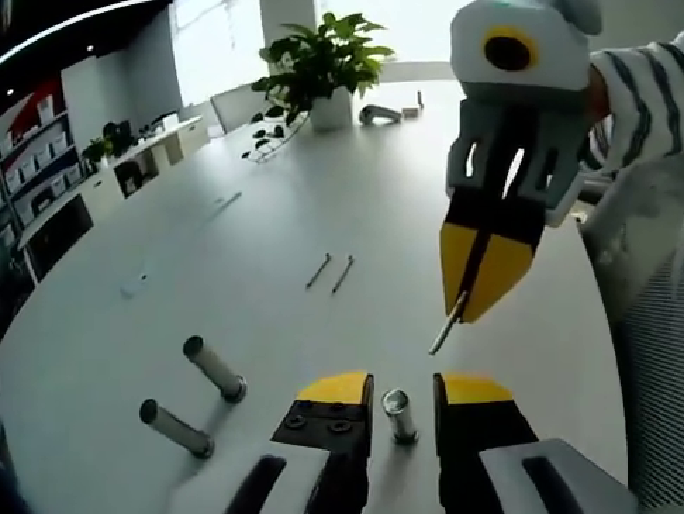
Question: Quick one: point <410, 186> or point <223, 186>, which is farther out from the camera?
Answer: Point <223, 186>.

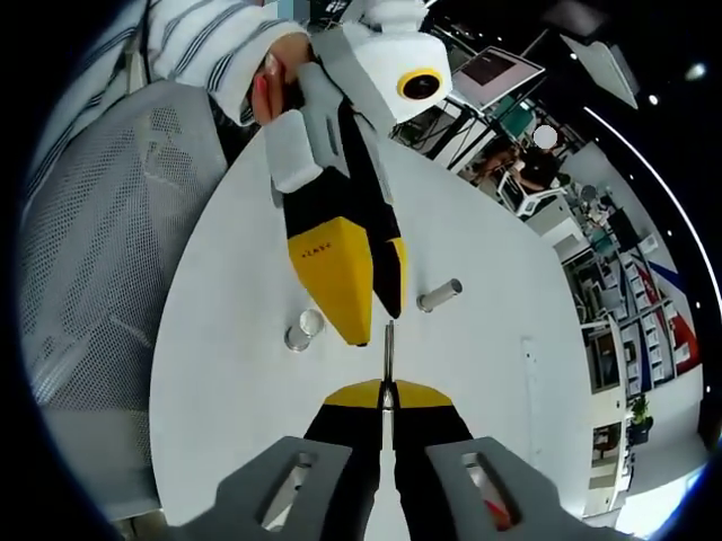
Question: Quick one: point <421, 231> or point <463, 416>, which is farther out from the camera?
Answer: Point <421, 231>.

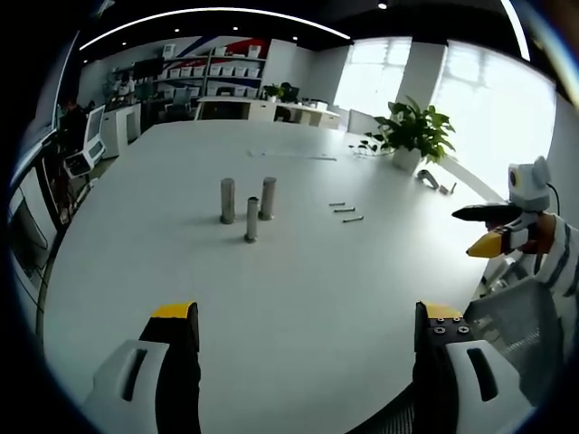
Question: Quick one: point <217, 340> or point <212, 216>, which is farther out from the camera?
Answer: Point <212, 216>.

